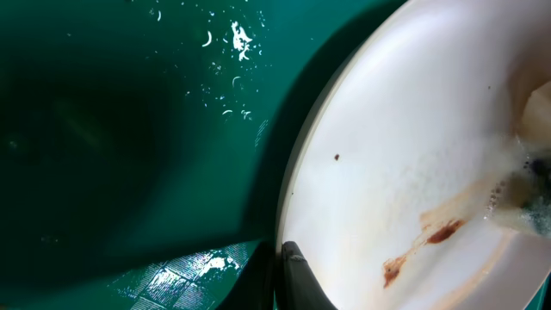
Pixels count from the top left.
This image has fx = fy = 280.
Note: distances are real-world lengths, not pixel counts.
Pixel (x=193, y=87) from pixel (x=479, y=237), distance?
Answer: 154 millimeters.
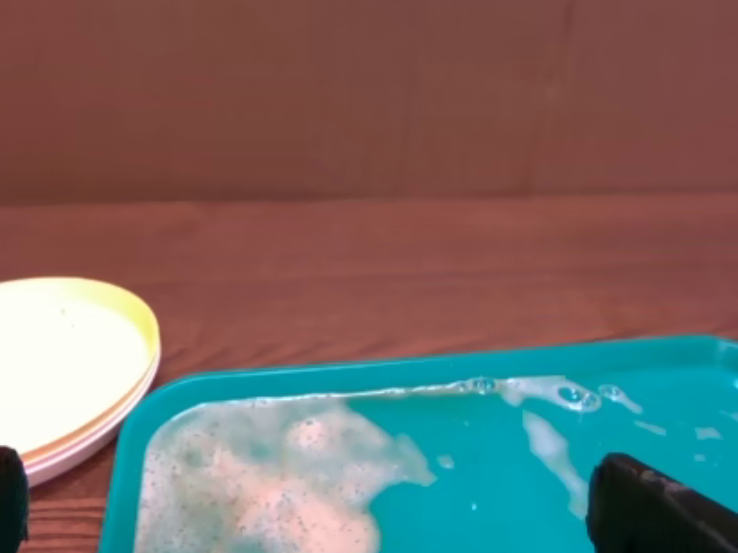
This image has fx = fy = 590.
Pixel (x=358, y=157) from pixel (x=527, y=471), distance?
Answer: 386 millimeters.
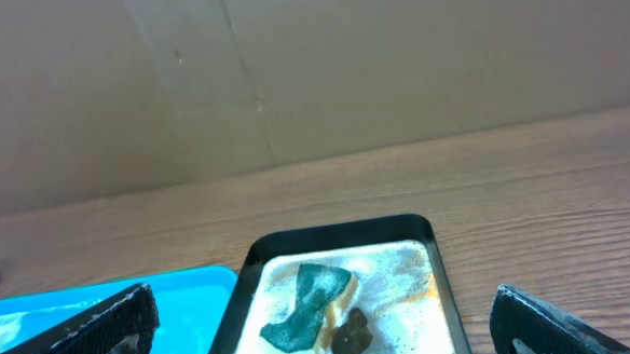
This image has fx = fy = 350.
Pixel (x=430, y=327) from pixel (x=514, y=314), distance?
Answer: 211 millimeters.
